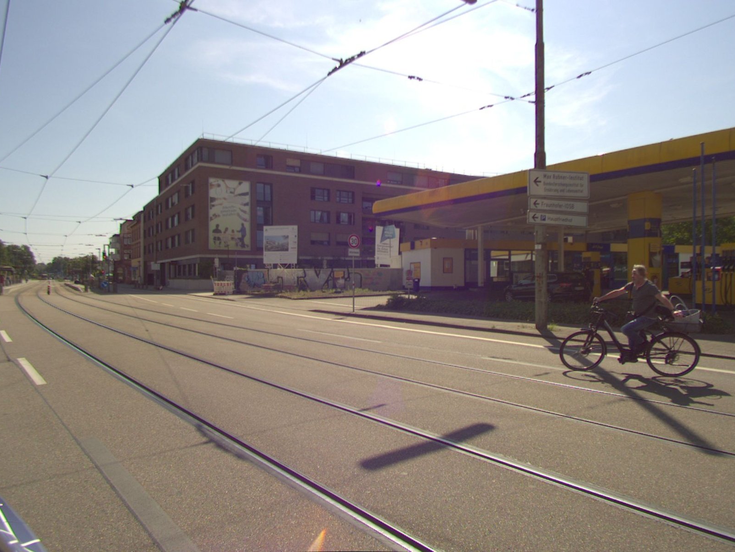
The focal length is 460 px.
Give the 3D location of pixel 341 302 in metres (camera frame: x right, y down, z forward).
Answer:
(-1.64, 1.61, 28.71)

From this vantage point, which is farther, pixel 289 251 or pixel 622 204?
pixel 289 251

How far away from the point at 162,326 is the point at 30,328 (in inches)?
155

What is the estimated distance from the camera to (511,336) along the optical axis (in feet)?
40.0

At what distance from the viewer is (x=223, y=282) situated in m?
46.5

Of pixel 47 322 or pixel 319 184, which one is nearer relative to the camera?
pixel 47 322

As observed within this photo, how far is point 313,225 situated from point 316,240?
6.23ft

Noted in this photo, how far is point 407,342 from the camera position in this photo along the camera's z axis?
10.8m

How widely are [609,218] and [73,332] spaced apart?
28809mm

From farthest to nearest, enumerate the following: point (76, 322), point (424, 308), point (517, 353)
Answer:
point (424, 308) > point (76, 322) > point (517, 353)

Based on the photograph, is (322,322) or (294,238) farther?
(294,238)

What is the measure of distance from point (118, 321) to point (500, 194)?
15756 millimetres

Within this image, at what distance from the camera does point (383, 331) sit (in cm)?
1320

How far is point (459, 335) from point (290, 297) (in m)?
20.6

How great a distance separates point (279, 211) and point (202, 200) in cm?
944

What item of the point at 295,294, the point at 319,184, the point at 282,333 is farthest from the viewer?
the point at 319,184

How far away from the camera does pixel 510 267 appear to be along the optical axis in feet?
128

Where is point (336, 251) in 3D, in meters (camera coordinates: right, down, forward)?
(-4.26, -3.23, 62.33)

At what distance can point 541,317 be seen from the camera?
608 inches

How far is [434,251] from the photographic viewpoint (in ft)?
103

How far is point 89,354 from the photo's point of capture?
9.12 m

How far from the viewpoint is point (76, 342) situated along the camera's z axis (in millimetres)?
10723

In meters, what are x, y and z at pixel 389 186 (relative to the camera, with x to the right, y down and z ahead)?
(3.21, -12.78, 67.08)
